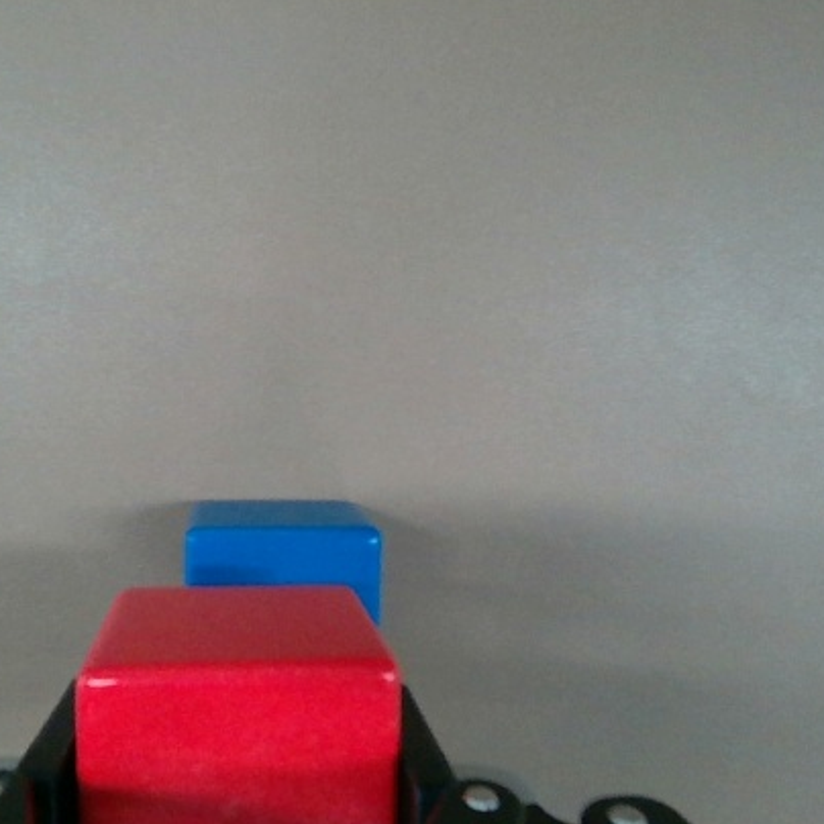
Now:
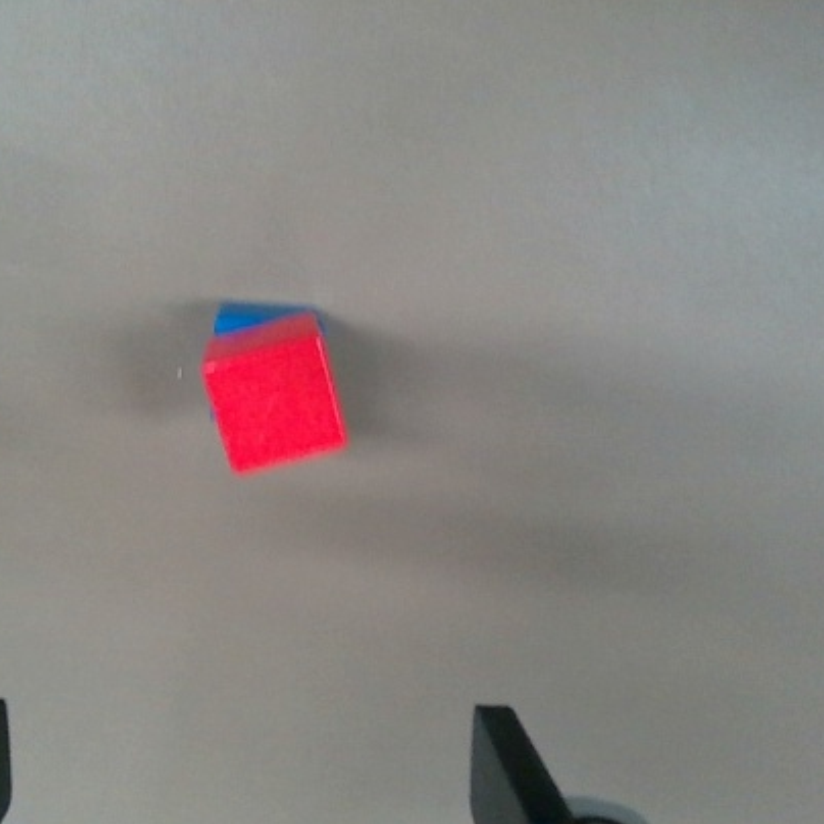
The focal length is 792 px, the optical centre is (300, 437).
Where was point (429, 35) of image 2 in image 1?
[491, 77]
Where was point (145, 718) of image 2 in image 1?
out of view
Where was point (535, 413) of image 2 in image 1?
[712, 636]
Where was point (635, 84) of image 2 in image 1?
[798, 131]
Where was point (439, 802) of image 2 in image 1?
out of view
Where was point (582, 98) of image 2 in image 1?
[724, 155]
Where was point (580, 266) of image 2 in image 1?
[752, 400]
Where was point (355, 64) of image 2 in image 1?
[385, 123]
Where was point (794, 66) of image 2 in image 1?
out of view
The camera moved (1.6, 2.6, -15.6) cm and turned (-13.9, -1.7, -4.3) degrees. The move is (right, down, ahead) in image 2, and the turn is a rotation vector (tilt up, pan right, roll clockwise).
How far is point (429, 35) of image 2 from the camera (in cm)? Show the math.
Same point in image 1: (491, 77)
Lens distortion: small
With the camera's turn undone = (491, 77) rotated by (13.9, 1.7, 4.3) degrees = (588, -174)
Parallax in y = -174 - 35 = -209 px
Pixels from centre = -174 - 437 = -611 px
Depth = (focal length * move down - pixels from centre * move ahead) / parallax = (792 * 2.6 - (-611) * (-15.6)) / (-209) = (2059.2 - 9531.6) / (-209) = -7472.4 / (-209) = 35.8 cm
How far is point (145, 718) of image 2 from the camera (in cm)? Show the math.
Same point in image 1: out of view, so can't triangulate
Depth by eye ~ 47.7 cm
